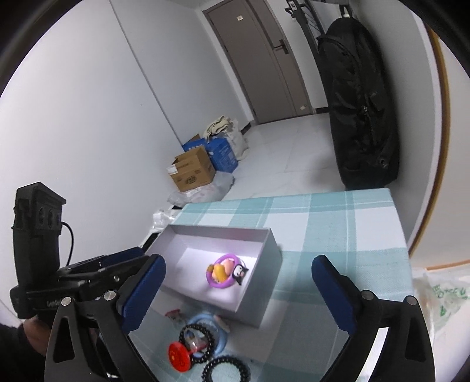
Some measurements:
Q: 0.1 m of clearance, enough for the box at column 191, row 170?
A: No.
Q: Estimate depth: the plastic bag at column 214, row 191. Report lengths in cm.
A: The plastic bag at column 214, row 191 appears at a camera distance of 117.5 cm.
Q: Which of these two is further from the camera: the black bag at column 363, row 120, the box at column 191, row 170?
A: Checking the black bag at column 363, row 120 against the box at column 191, row 170, the farther from the camera turns out to be the box.
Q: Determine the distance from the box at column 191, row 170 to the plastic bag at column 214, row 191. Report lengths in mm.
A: The real-world distance between the box at column 191, row 170 and the plastic bag at column 214, row 191 is approximately 209 mm.
